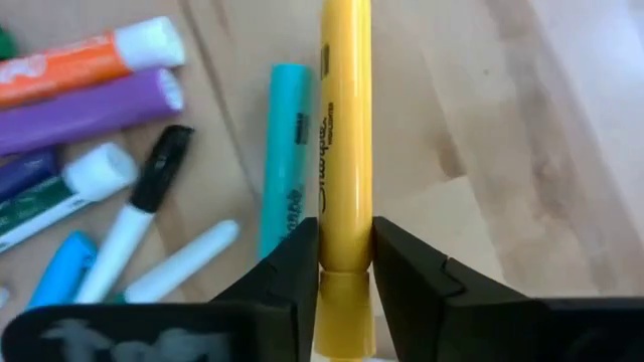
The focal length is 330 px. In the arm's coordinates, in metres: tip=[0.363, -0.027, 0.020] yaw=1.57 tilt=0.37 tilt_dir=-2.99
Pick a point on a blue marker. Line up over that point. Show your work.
Blue marker: pixel (74, 256)
Going straight down, the gripper lands at: (351, 234)
Error right in the image ≈ -0.112 m
Error up in the image ≈ -0.014 m
Image right, in the arm's axes = (cos(yaw), sin(yaw)) = (cos(1.57), sin(1.57)) = (0.001, 1.000)
Image up, in the arm's axes = (-sin(yaw), cos(yaw)) = (-1.000, 0.001)
Move = error right × image right + error up × image up = -0.112 × (0.001, 1.000) + (-0.014) × (-1.000, 0.001) = (0.014, -0.112) m
Goal = tip + move = (0.363, -0.027) + (0.014, -0.112) = (0.377, -0.139) m
Length of the move = √(0.014² + (-0.112)²) = 0.113 m
Lined up before moving (within 0.02 m)? 0.113 ≥ 0.02, so no
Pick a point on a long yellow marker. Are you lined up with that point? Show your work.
Long yellow marker: pixel (345, 341)
Going straight down, the gripper lands at: (351, 234)
Error right in the image ≈ -0.003 m
Error up in the image ≈ -0.027 m
Image right, in the arm's axes = (cos(yaw), sin(yaw)) = (cos(1.57), sin(1.57)) = (0.001, 1.000)
Image up, in the arm's axes = (-sin(yaw), cos(yaw)) = (-1.000, 0.001)
Move = error right × image right + error up × image up = -0.003 × (0.001, 1.000) + (-0.027) × (-1.000, 0.001) = (0.027, -0.003) m
Goal = tip + move = (0.363, -0.027) + (0.027, -0.003) = (0.390, -0.030) m
Length of the move = √(0.027² + (-0.003)²) = 0.027 m
Lined up (within 0.02 m)? 0.027 ≥ 0.02, so no
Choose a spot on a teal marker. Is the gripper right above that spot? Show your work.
Teal marker: pixel (292, 75)
Going straight down, the gripper lands at: (351, 234)
Error right in the image ≈ -0.022 m
Error up in the image ≈ 0.056 m
Image right, in the arm's axes = (cos(yaw), sin(yaw)) = (cos(1.57), sin(1.57)) = (0.001, 1.000)
Image up, in the arm's axes = (-sin(yaw), cos(yaw)) = (-1.000, 0.001)
Move = error right × image right + error up × image up = -0.022 × (0.001, 1.000) + 0.056 × (-1.000, 0.001) = (-0.056, -0.022) m
Goal = tip + move = (0.363, -0.027) + (-0.056, -0.022) = (0.307, -0.049) m
Length of the move = √((-0.056)² + (-0.022)²) = 0.060 m
Lined up (within 0.02 m)? 0.060 ≥ 0.02, so no
